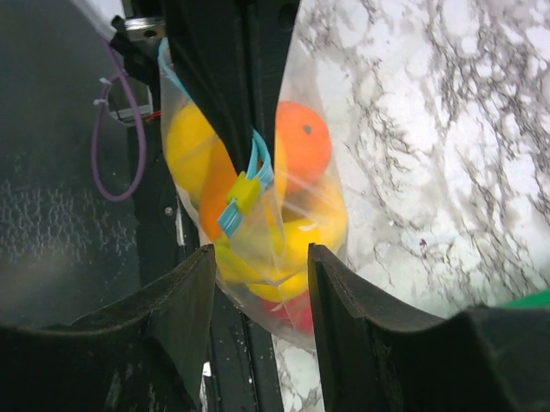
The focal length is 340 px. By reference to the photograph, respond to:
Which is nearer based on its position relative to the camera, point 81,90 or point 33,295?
point 33,295

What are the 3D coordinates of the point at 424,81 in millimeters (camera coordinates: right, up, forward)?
(212, 177, 478)

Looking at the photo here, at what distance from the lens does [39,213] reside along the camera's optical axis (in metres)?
0.47

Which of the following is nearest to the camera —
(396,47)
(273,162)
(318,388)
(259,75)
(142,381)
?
(142,381)

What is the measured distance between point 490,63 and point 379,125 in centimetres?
18.7

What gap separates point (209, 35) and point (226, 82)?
0.060ft

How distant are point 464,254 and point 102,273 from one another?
465 mm

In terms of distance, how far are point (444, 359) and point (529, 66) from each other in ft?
1.95

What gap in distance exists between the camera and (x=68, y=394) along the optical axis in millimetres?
50

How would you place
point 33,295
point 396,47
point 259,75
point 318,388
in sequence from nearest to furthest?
1. point 259,75
2. point 318,388
3. point 33,295
4. point 396,47

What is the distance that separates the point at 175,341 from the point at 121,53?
38.7cm

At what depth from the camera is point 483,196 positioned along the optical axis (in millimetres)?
437

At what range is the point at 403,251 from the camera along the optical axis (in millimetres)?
428

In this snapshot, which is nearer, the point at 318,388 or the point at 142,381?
the point at 142,381

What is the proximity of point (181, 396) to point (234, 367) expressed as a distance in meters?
0.35

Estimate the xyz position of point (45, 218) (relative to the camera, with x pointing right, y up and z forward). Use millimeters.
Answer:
(-317, -17, 466)

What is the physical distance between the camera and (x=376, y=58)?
49.1 centimetres

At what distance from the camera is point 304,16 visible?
1.690 feet

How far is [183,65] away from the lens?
157 mm

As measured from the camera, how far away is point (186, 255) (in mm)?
442

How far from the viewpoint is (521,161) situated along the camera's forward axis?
0.44 m

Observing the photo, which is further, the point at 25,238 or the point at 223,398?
the point at 25,238

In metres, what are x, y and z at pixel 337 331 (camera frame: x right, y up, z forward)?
(0.015, -0.031, 0.082)
